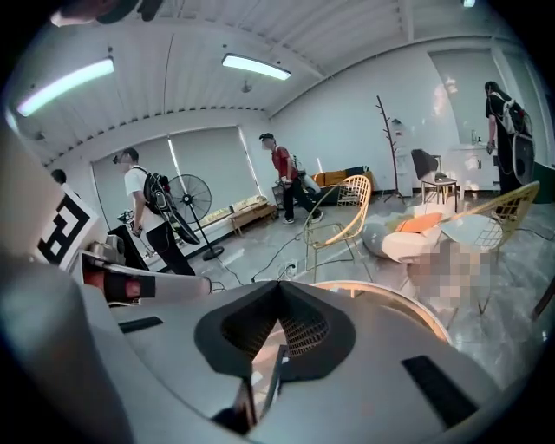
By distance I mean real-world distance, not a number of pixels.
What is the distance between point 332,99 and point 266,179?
8.251 feet

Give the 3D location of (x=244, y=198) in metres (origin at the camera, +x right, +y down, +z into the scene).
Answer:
(-0.887, -0.462, 3.275)

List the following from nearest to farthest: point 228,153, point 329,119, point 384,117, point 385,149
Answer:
point 384,117 < point 385,149 < point 329,119 < point 228,153

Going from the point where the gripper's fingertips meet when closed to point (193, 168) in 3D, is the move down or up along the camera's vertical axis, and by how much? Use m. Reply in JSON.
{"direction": "up", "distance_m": 1.090}

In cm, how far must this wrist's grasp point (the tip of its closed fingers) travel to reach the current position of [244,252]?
192.8

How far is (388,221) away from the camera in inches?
42.97

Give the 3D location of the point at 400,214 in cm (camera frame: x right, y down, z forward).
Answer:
(132.7, -1.6, 112.9)

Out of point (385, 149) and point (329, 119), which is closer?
point (385, 149)

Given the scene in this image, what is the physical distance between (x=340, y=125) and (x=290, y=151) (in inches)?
59.53

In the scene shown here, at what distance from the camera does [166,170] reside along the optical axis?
2.119 metres

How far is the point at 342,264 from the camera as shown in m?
1.059

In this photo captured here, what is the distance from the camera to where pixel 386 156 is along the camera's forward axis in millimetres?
1937

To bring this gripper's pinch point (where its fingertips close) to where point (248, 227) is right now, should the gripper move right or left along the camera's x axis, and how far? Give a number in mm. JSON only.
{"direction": "left", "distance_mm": 719}

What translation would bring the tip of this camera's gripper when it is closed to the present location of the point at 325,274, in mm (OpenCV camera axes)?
(405, 443, 916)

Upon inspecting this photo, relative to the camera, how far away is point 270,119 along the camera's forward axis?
344.8 cm

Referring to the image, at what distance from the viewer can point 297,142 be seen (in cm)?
322.0

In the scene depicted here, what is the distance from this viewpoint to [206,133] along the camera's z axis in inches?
100.52

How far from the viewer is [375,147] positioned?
79.73 inches

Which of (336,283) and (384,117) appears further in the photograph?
(384,117)

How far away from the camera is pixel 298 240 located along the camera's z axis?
1.760 m

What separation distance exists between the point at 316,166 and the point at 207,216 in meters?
2.898

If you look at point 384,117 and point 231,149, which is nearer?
point 384,117

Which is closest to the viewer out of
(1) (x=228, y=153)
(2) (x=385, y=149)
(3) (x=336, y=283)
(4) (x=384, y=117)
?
(3) (x=336, y=283)

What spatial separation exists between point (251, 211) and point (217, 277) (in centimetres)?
146.9

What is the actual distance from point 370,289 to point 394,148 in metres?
2.355

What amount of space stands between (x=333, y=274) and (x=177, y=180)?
2423mm

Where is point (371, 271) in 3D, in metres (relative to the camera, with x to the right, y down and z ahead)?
(0.726, 0.437, 0.855)
